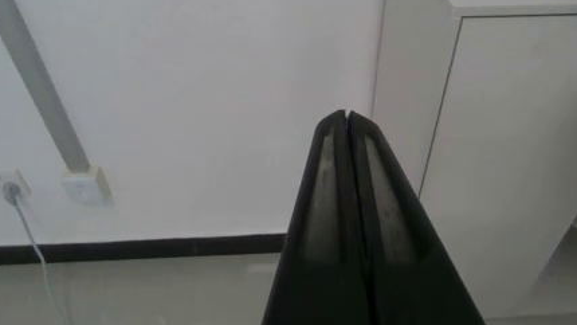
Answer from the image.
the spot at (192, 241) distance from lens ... 0.98 m
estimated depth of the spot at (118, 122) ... 0.76 m
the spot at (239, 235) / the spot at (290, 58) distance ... 0.46 m
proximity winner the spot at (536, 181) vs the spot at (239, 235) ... The spot at (536, 181)
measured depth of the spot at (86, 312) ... 0.95 m
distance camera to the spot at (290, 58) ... 0.69 m
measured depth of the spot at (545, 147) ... 0.48 m
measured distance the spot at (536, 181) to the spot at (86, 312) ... 0.89 m
